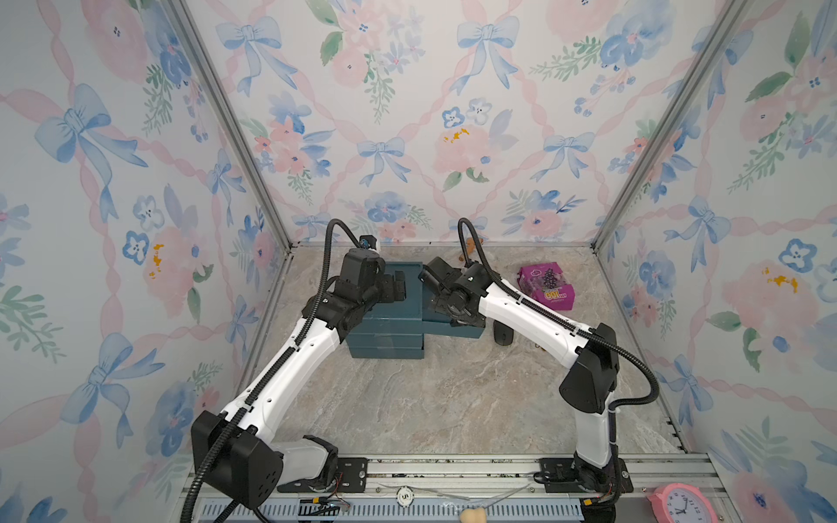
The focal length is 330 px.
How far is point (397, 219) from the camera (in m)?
1.19
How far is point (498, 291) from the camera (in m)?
0.57
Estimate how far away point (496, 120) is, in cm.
92.5
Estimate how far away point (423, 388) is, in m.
0.89
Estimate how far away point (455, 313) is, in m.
0.66
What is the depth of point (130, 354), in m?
0.59
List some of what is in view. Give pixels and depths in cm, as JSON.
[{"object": "teal drawer cabinet", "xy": [390, 331], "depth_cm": 81.9}, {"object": "aluminium base rail", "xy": [512, 480], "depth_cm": 76.5}]
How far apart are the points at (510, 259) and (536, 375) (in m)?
0.45
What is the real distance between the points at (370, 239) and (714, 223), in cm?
80.8
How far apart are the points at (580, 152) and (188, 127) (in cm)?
105.4
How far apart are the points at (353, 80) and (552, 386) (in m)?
0.97
